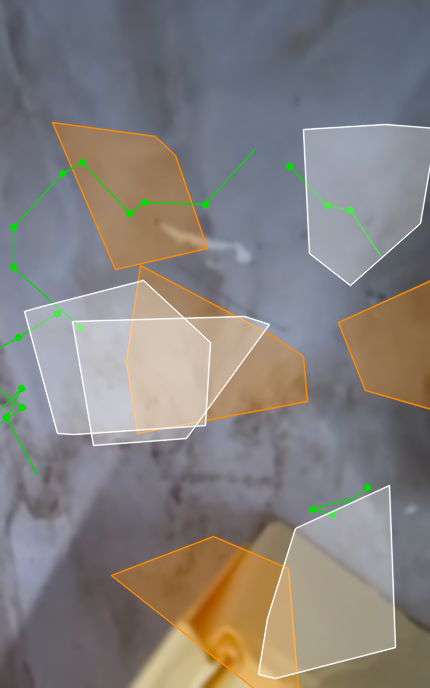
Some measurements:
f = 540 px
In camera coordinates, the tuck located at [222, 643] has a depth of 74 mm.
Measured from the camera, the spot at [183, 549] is 115 mm away.
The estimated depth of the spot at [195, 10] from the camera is 116 mm.
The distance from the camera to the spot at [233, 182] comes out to 114 mm.
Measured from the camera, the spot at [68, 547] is 120 mm away.
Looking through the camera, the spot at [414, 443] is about 107 mm away.
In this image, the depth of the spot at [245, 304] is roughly 113 mm.
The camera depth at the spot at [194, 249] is 116 mm.
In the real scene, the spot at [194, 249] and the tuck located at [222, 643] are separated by 75 mm, point to point.
